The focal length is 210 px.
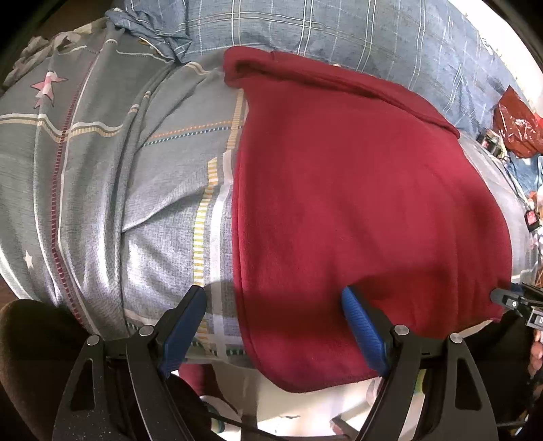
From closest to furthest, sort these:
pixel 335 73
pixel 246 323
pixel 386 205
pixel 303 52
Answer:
1. pixel 246 323
2. pixel 386 205
3. pixel 335 73
4. pixel 303 52

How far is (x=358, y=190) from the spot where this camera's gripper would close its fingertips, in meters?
0.088

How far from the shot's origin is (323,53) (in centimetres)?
26.9

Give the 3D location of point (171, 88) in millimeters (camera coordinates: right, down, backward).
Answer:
(-124, -174, -196)

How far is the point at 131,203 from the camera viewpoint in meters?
0.126

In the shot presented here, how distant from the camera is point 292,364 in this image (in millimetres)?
103

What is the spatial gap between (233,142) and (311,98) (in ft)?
0.317

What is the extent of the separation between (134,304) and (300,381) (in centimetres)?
11.3

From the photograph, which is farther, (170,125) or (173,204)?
(170,125)

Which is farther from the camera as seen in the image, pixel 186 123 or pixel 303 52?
pixel 303 52

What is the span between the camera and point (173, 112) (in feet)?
0.582

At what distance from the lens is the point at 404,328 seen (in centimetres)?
6.8

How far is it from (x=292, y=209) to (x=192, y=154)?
8.8 cm

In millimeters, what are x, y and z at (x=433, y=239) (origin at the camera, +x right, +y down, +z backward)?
(127, 8, -132)

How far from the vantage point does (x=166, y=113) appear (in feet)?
0.568

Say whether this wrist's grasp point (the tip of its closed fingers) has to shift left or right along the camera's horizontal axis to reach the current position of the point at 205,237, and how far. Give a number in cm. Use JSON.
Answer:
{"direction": "left", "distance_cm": 4.0}

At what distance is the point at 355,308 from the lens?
9.1 centimetres

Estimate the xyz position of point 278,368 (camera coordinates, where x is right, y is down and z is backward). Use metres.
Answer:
(0.003, 0.078, -0.102)

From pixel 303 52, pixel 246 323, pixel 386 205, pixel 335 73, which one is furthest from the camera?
pixel 303 52

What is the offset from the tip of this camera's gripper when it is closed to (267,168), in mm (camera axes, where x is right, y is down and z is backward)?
(-3, -76, -9)

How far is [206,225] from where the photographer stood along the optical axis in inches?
4.91

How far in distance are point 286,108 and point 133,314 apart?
202 mm

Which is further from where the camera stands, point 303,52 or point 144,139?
point 303,52

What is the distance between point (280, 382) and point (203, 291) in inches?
2.76

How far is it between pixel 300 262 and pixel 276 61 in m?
0.242

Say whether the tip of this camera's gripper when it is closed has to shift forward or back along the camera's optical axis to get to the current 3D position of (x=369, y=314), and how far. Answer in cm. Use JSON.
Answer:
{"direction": "back", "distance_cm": 4.9}

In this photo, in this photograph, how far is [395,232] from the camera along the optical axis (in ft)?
0.433
